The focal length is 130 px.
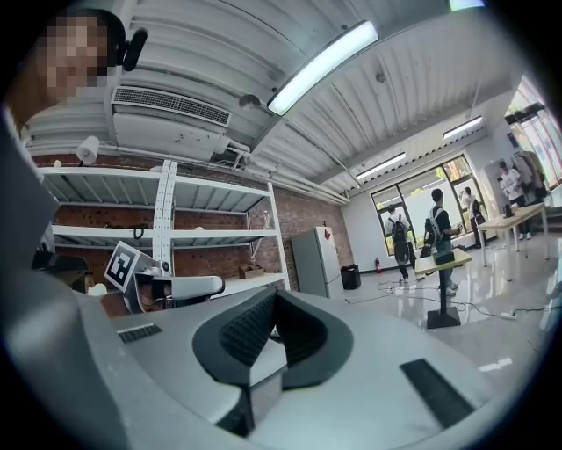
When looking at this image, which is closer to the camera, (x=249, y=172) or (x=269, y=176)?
(x=249, y=172)

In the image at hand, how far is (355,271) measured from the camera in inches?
109.77

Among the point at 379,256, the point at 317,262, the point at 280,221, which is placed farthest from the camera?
the point at 379,256

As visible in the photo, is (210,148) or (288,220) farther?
(288,220)

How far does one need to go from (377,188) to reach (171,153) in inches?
198.40

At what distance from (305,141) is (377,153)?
145.5cm

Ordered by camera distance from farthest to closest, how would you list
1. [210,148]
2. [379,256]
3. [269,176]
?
[379,256], [269,176], [210,148]

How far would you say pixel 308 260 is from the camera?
1.909 meters

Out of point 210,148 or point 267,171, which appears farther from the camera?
point 267,171

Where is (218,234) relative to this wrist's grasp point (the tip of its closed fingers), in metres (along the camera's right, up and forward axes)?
(-0.417, -0.012, 0.787)

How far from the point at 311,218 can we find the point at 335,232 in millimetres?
1166

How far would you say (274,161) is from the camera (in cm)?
223.6

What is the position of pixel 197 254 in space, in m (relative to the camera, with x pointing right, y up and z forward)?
(-0.864, -0.315, 1.275)

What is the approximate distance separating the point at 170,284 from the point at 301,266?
2.013 m

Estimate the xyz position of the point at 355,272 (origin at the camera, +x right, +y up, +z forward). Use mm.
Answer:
(1839, -1115, 2785)

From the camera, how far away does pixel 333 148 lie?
7.004 feet

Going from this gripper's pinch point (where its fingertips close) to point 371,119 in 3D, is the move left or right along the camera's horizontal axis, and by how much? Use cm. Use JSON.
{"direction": "right", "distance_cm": 144.5}

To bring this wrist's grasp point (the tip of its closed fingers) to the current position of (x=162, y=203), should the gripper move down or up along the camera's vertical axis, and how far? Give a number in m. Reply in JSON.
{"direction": "up", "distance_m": 0.192}

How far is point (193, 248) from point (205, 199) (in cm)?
53.9

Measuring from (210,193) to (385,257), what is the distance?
4.571m

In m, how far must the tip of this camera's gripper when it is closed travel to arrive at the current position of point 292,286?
2.153

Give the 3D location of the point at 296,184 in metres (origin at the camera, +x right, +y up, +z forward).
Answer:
(0.353, 0.780, 2.437)

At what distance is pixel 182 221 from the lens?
49.19 inches

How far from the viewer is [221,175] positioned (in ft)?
5.719

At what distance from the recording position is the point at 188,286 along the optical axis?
0.505 ft

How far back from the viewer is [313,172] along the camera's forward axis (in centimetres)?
282.7

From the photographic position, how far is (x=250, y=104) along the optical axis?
2.877 feet
